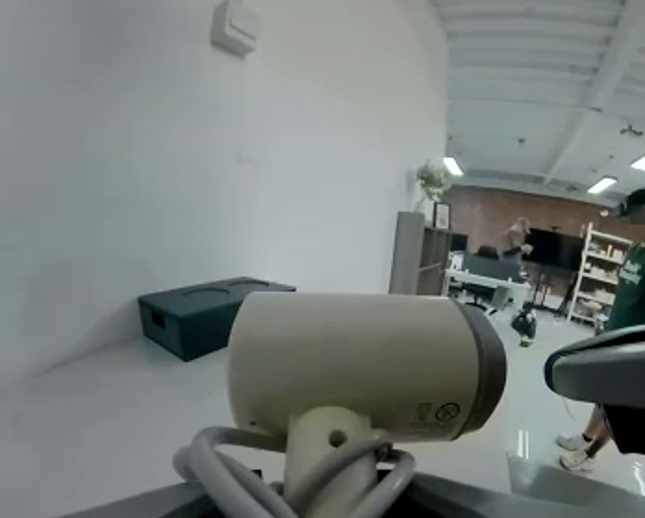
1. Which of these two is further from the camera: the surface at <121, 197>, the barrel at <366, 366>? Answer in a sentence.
As for the surface at <121, 197> and the barrel at <366, 366>, the farther away is the surface at <121, 197>.
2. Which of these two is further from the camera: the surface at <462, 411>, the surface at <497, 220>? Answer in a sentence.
As for the surface at <462, 411> and the surface at <497, 220>, the farther away is the surface at <497, 220>.
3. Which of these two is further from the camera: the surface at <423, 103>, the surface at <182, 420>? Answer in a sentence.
As for the surface at <423, 103> and the surface at <182, 420>, the farther away is the surface at <423, 103>.
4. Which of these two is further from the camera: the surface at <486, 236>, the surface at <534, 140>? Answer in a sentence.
As for the surface at <486, 236> and the surface at <534, 140>, the farther away is the surface at <486, 236>.
